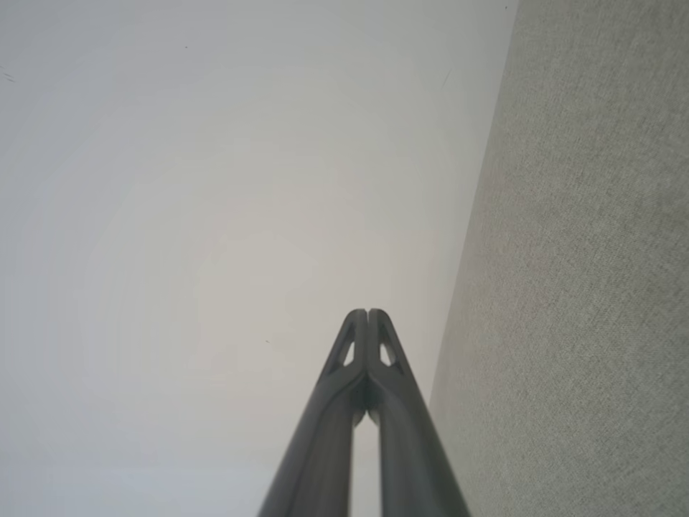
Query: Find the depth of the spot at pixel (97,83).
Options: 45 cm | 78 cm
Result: 45 cm
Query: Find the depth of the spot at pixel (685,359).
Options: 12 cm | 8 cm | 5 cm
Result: 12 cm
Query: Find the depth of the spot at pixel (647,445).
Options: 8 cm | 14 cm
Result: 14 cm
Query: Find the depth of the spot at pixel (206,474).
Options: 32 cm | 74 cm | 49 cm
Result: 74 cm
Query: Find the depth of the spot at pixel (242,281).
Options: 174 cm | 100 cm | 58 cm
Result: 58 cm
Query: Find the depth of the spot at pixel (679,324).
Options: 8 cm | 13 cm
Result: 13 cm
